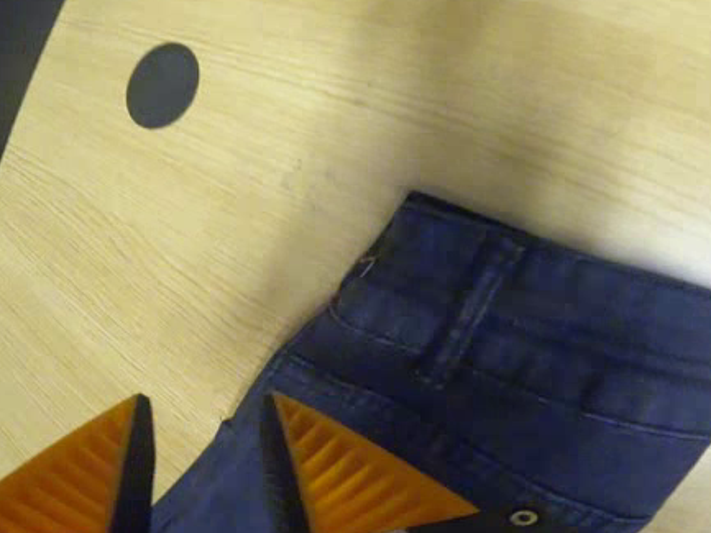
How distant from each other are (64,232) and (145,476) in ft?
0.861

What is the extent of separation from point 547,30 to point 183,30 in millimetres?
215

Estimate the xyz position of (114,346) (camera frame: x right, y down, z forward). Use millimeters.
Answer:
(-140, 59, 289)

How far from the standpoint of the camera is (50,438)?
311 mm

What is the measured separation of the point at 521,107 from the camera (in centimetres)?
21.2

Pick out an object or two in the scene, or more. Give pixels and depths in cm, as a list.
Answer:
- waist (545,353): 19.4 cm
- table (447,41): 22.4 cm

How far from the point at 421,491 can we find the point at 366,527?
0.060 feet

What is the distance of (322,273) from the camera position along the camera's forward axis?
0.799 ft

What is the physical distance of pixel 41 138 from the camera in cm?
32.2

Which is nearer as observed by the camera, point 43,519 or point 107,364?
point 43,519

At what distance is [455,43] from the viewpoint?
0.223m

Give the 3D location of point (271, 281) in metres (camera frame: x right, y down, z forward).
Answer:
(-0.040, 0.008, 0.253)

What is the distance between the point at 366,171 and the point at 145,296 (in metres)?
0.148

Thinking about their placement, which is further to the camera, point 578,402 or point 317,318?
point 317,318

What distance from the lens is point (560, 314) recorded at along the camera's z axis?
19.5cm

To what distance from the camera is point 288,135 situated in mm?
252

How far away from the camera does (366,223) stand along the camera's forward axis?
237 millimetres

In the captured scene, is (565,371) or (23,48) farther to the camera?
(23,48)
